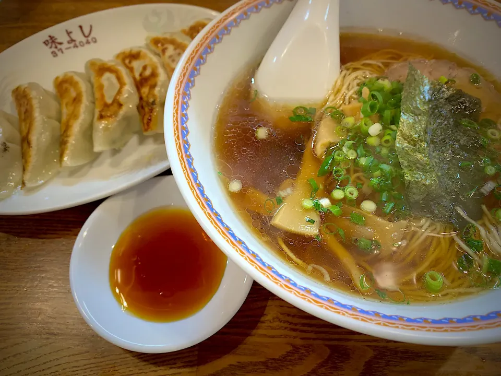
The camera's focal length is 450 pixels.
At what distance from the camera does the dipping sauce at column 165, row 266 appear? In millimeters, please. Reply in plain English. That's 272 mm.
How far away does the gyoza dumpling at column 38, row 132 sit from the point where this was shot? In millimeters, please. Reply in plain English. I'd say 302 mm.
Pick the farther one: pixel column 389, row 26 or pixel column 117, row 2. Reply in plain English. pixel column 117, row 2
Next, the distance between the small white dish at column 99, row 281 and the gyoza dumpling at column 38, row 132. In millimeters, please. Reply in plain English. My estimate is 114 mm.
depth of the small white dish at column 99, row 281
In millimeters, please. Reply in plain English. 262 mm from the camera.
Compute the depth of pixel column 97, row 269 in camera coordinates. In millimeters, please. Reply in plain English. It's 266 mm away.
